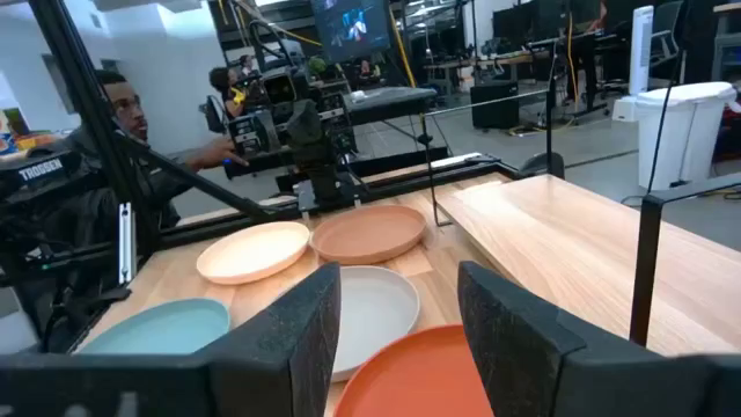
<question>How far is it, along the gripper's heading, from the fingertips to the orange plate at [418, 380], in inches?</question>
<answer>6.0</answer>
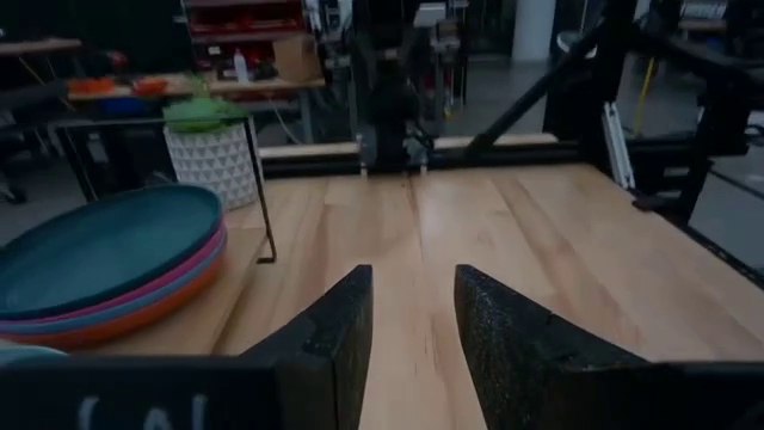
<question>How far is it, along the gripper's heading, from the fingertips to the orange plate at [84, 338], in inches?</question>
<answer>5.4</answer>
